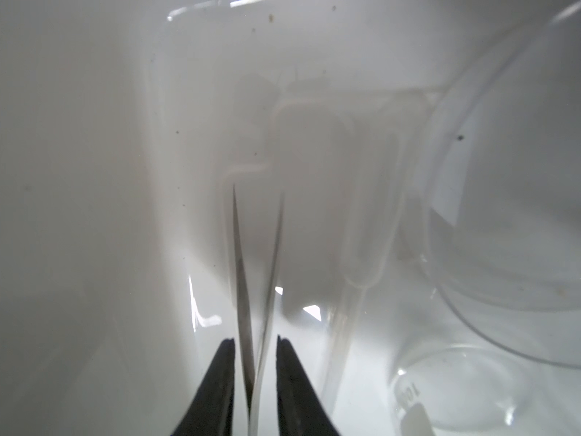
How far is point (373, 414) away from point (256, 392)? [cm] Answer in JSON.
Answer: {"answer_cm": 5.6}
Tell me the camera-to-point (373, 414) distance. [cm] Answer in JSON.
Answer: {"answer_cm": 12.6}
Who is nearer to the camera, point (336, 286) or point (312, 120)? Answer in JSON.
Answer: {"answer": "point (312, 120)"}
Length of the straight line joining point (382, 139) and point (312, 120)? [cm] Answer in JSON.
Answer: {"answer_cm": 2.3}
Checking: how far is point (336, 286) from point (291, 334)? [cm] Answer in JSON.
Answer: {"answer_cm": 3.1}
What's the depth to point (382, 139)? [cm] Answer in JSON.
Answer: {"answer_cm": 8.3}
